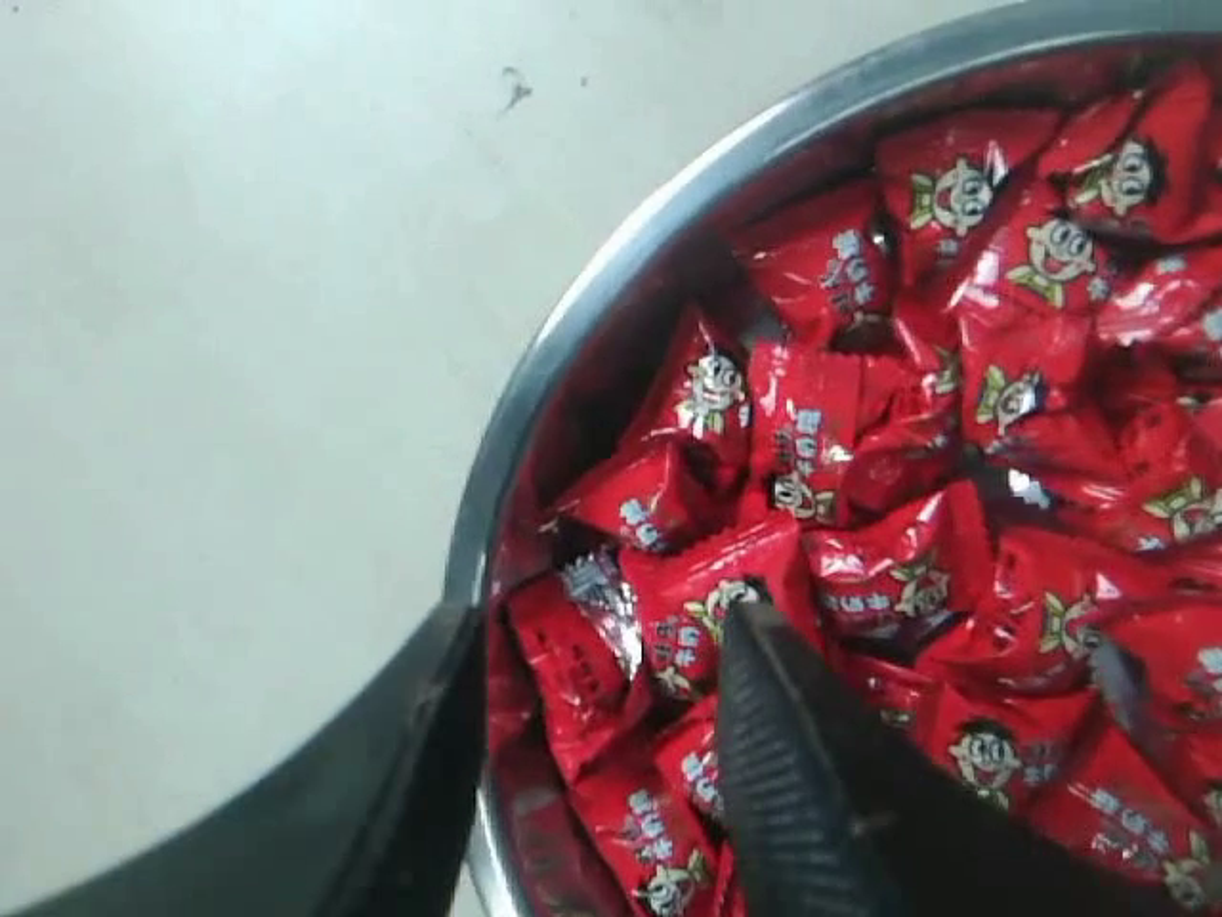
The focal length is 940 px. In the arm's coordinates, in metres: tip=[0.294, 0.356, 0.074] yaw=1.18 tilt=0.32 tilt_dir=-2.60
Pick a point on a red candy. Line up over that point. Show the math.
Red candy: pixel (816, 258)
Spot straight below the gripper: (687, 530)
Offset right in the image ≈ 0.022 m
Offset up in the image ≈ 0.052 m
Image right, in the arm's axes = (cos(yaw), sin(yaw)) = (cos(1.18), sin(1.18)) = (0.381, 0.925)
Image up, in the arm's axes = (-sin(yaw), cos(yaw)) = (-0.925, 0.381)
Move = offset right × image right + offset up × image up = 0.022 × (0.381, 0.925) + 0.052 × (-0.925, 0.381) = (-0.040, 0.040) m
Goal = tip + move = (0.294, 0.356) + (-0.040, 0.040) = (0.254, 0.396) m
Distance to move = √((-0.040)² + 0.040²) = 0.057 m
Lined up before the move (within 0.02 m)? 0.057 ≥ 0.02, so no
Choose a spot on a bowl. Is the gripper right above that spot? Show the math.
Bowl: pixel (1062, 52)
Spot straight below the gripper: (687, 530)
Offset right in the image ≈ 0.056 m
Offset up in the image ≈ 0.084 m
Image right, in the arm's axes = (cos(yaw), sin(yaw)) = (cos(1.18), sin(1.18)) = (0.381, 0.925)
Image up, in the arm's axes = (-sin(yaw), cos(yaw)) = (-0.925, 0.381)
Move = offset right × image right + offset up × image up = 0.056 × (0.381, 0.925) + 0.084 × (-0.925, 0.381) = (-0.056, 0.084) m
Goal = tip + move = (0.294, 0.356) + (-0.056, 0.084) = (0.238, 0.440) m
Distance to move = √((-0.056)² + 0.084²) = 0.101 m
Lined up (within 0.02 m)? 0.101 ≥ 0.02, so no
